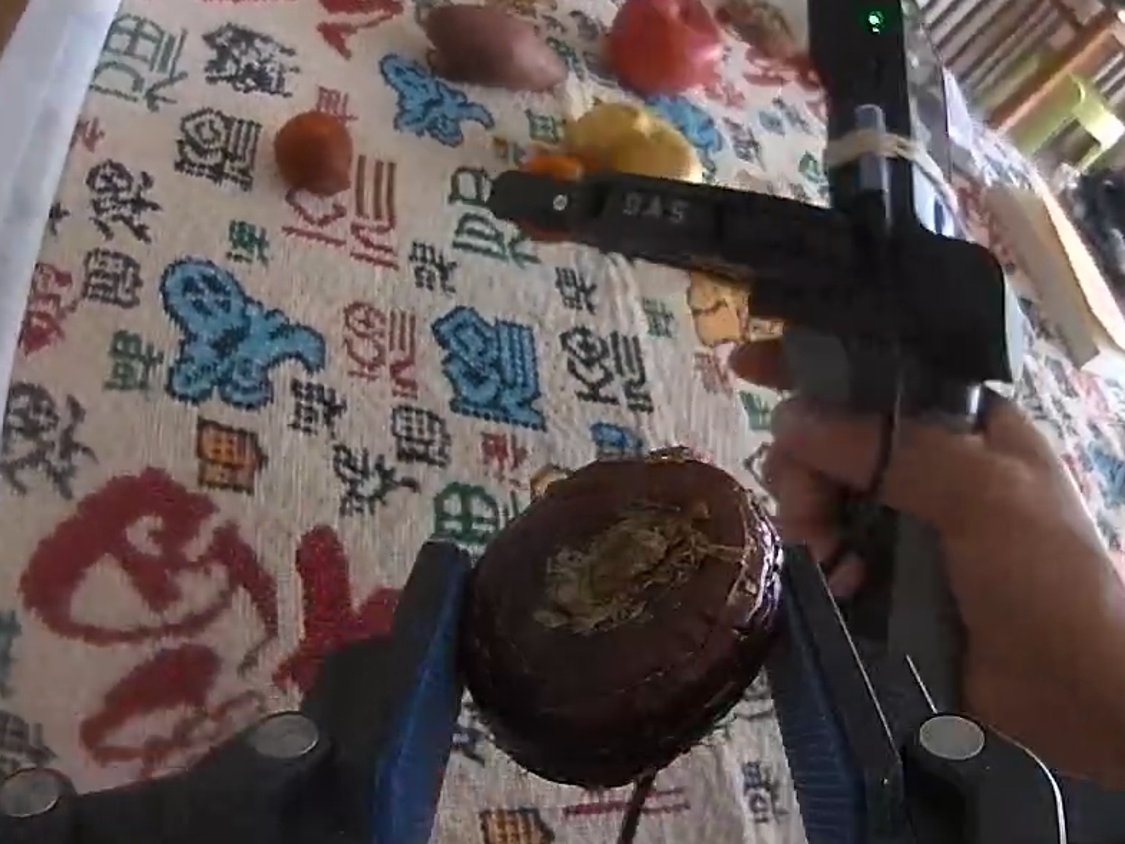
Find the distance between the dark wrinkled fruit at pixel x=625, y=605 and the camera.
around 104 mm

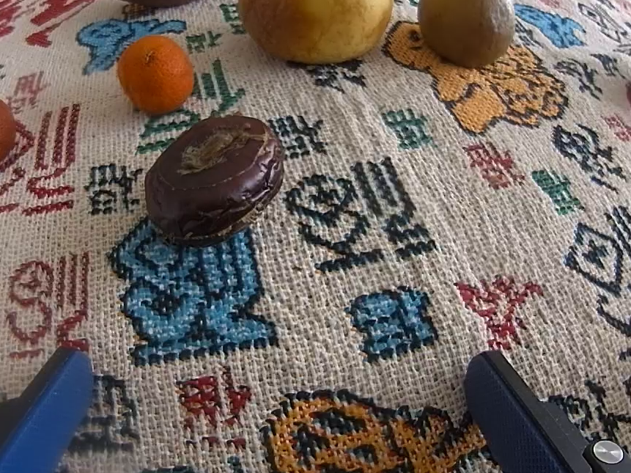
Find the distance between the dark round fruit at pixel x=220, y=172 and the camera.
around 118 mm

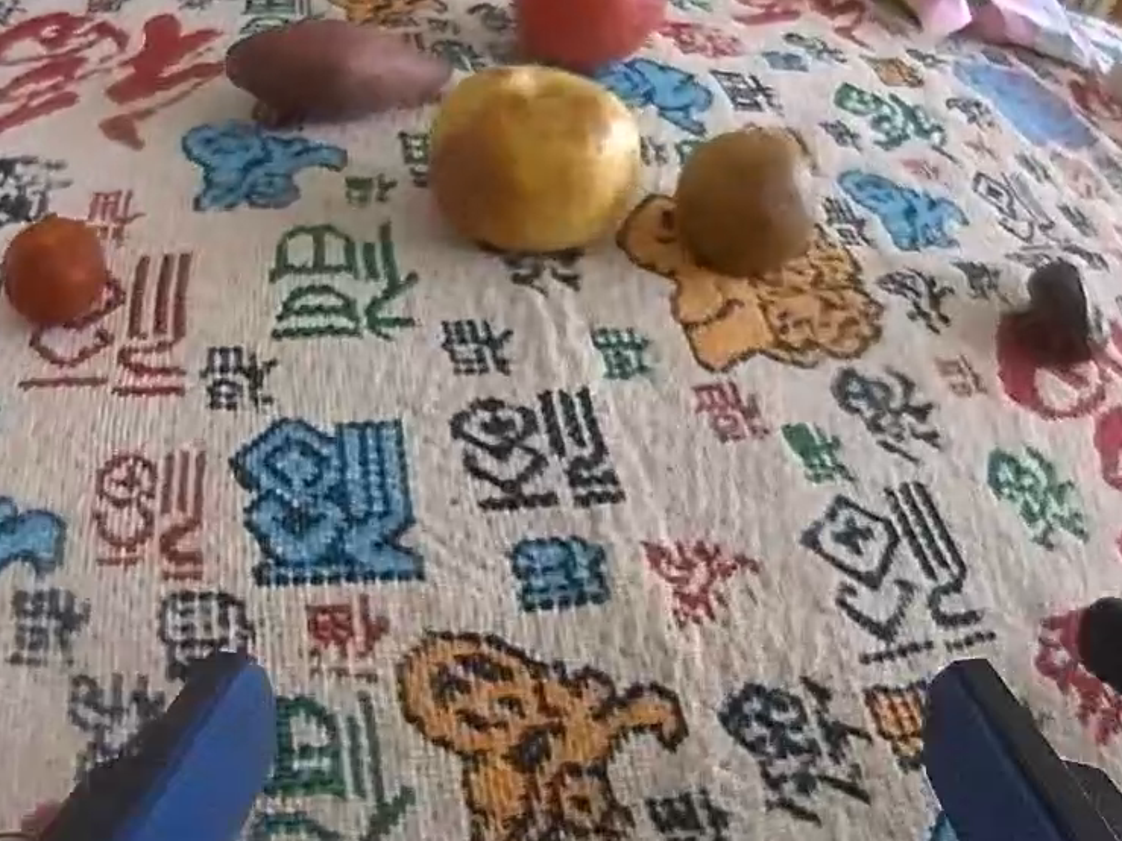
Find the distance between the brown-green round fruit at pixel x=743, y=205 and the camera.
around 291 mm

